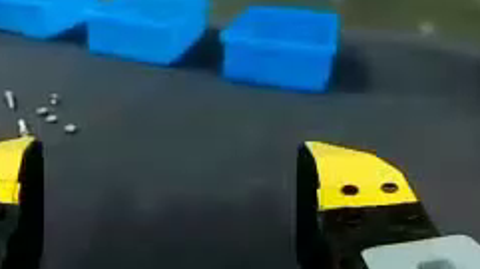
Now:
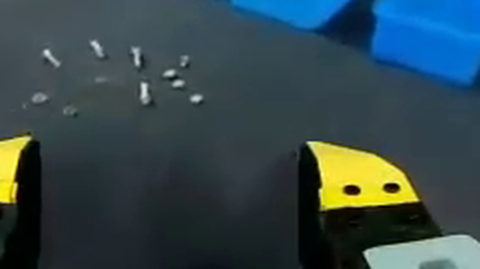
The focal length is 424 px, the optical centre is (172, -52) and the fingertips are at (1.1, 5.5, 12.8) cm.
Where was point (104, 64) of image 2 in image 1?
out of view
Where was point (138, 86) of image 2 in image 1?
[16, 123]
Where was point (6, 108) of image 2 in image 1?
out of view
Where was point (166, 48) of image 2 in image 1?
[35, 90]
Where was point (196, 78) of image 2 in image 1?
[67, 112]
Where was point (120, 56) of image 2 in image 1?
out of view
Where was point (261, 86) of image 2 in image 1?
[129, 113]
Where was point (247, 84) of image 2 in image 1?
[118, 113]
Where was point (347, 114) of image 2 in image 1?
[215, 128]
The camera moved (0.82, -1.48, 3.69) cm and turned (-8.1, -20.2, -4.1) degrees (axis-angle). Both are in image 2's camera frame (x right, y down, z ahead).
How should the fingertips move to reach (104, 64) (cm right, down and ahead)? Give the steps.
In image 1: out of view, so can't triangulate
Estimated depth ≈ 33.3 cm
Right of the camera ≈ -5.6 cm
Down from the camera ≈ 9.5 cm
From the fingertips = (right, down, depth) - fingertips = (-5.6, 9.5, 33.3) - (1.1, 5.5, 12.8) = (-6.7, 4.0, 20.5) cm
Between the fingers? no
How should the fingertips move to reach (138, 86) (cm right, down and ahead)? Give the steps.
In image 1: (16, 123)
Lens distortion: too large to triangulate
Estimated depth ≈ 30.7 cm
Right of the camera ≈ -2.6 cm
Down from the camera ≈ 10.5 cm
From the fingertips = (right, down, depth) - fingertips = (-2.6, 10.5, 30.7) - (1.1, 5.5, 12.8) = (-3.7, 5.0, 17.9) cm
Between the fingers? no
